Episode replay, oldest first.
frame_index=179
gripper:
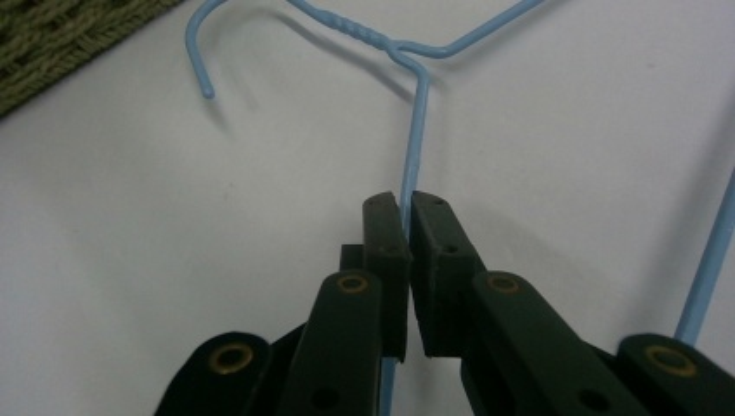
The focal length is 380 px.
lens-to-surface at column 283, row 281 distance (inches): 5
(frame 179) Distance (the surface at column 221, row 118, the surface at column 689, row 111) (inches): 7
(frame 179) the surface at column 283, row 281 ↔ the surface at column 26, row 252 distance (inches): 4
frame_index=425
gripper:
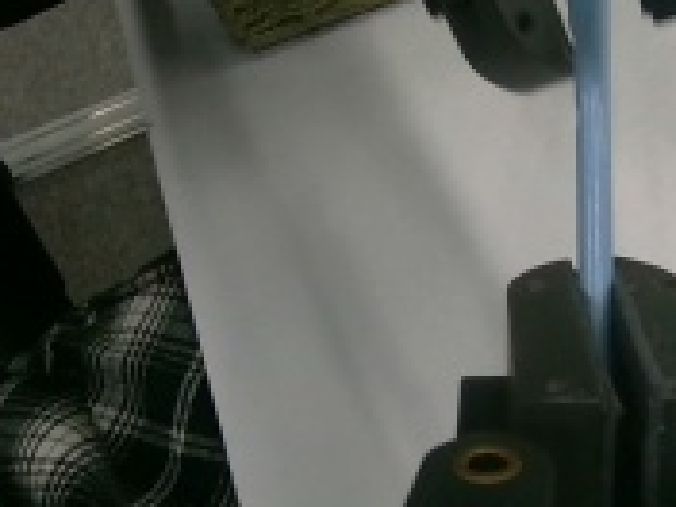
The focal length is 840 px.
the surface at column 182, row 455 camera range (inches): 14
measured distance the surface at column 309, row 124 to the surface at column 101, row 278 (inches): 35
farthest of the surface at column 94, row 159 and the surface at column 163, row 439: surface at column 94, row 159
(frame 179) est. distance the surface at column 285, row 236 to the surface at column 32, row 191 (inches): 4
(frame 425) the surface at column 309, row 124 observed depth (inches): 13
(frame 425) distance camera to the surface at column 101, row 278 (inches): 46
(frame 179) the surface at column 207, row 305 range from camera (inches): 5
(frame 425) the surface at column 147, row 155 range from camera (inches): 49
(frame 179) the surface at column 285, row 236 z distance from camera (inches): 5
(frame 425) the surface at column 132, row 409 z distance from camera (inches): 15
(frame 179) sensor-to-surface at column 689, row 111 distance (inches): 5
